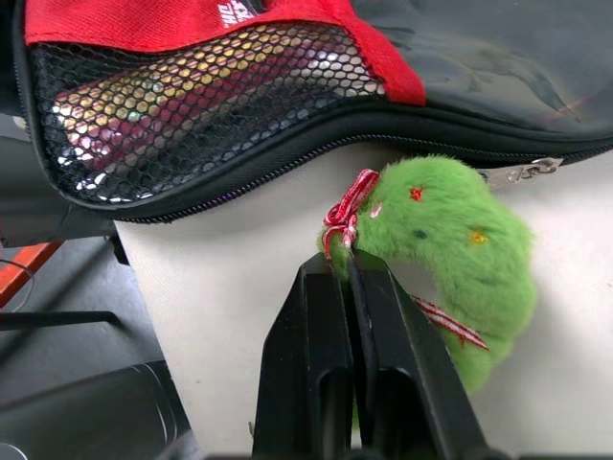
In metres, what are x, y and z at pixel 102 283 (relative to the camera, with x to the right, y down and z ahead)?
(-0.448, 0.120, 0.845)

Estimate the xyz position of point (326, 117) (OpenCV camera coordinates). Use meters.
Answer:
(0.007, -0.032, 0.109)

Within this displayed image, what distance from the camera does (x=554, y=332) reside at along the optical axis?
0.111 meters

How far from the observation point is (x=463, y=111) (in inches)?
4.35

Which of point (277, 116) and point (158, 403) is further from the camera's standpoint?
point (158, 403)

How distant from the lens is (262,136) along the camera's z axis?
108mm

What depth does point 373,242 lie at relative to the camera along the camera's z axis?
0.095 m

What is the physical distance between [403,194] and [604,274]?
7.5 centimetres

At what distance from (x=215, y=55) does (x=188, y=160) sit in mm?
37

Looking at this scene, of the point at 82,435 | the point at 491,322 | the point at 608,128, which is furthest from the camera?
the point at 82,435

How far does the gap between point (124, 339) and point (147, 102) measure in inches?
32.84

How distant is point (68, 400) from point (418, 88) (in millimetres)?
312

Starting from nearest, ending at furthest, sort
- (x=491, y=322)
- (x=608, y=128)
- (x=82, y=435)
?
(x=491, y=322), (x=608, y=128), (x=82, y=435)

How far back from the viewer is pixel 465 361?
0.087 meters

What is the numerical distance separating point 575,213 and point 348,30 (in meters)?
0.094

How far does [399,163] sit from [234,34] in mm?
68

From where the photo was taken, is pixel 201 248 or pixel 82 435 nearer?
pixel 201 248

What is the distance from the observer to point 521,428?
4.09 inches

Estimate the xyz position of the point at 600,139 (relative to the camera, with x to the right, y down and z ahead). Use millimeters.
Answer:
(95, -29, 118)

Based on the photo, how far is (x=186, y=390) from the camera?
11.6 centimetres

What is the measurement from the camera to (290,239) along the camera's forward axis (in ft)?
0.385

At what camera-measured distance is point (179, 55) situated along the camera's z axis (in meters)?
0.121
